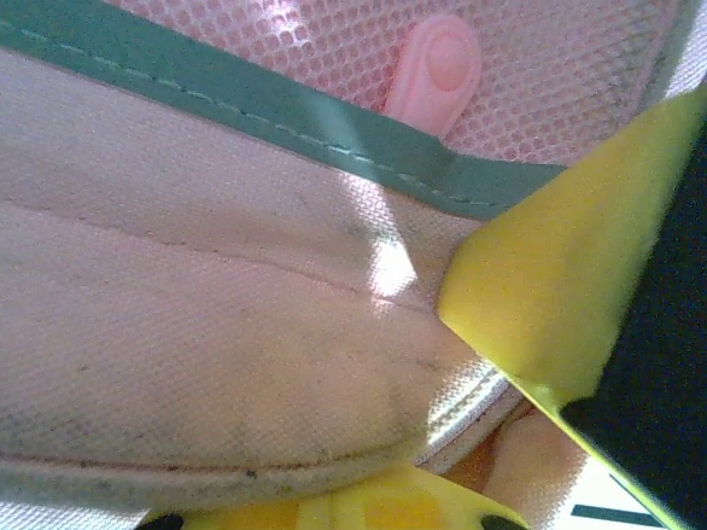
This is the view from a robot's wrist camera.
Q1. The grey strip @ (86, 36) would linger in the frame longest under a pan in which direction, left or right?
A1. left

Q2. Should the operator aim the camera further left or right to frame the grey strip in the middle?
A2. left

